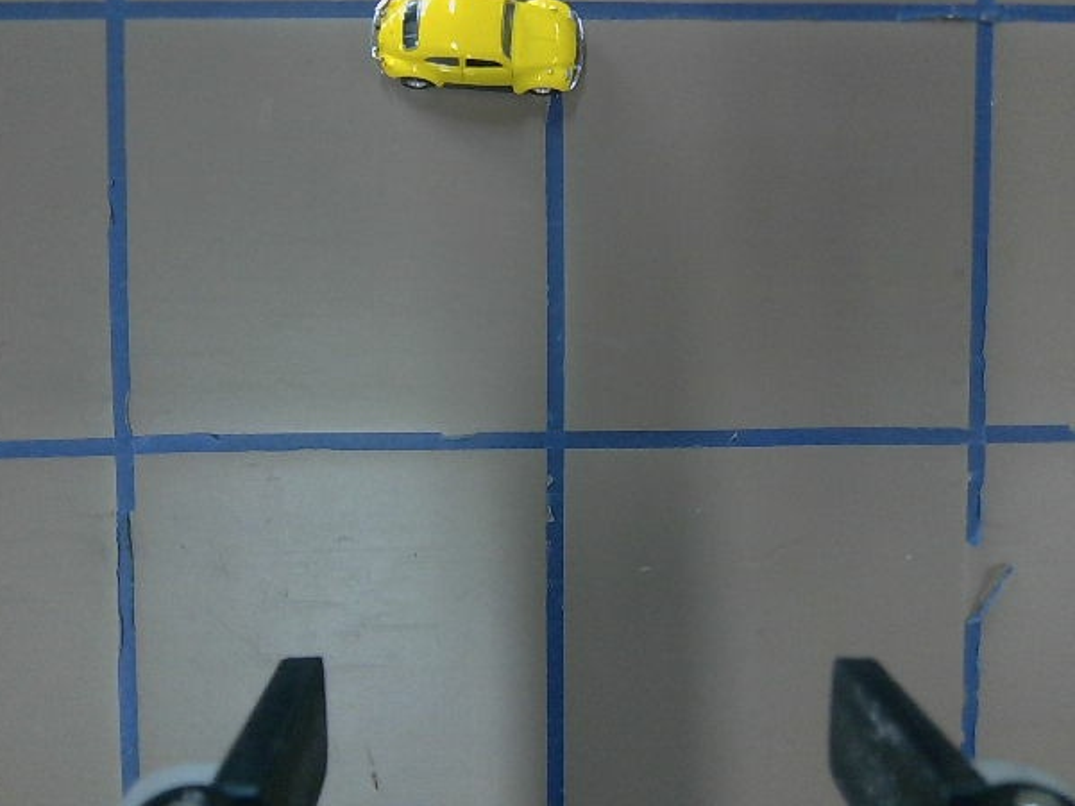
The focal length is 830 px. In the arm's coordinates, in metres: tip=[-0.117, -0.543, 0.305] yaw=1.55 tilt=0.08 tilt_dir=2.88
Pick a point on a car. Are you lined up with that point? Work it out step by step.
Car: pixel (460, 38)
Spot straight below the gripper: (519, 466)
Gap right in the image: about -0.030 m
Gap up in the image: about 0.224 m
Image right, in the arm's axes = (cos(yaw), sin(yaw)) = (cos(1.55), sin(1.55)) = (0.021, 1.000)
Image up, in the arm's axes = (-sin(yaw), cos(yaw)) = (-1.000, 0.021)
Move = gap right * image right + gap up * image up = -0.030 * (0.021, 1.000) + 0.224 * (-1.000, 0.021) = (-0.225, -0.025) m
Target = tip + move = (-0.117, -0.543) + (-0.225, -0.025) = (-0.342, -0.568) m
Distance to move = sqrt((-0.225)^2 + (-0.025)^2) = 0.226 m
Lined up (within 0.02 m)? 0.226 >= 0.02, so no
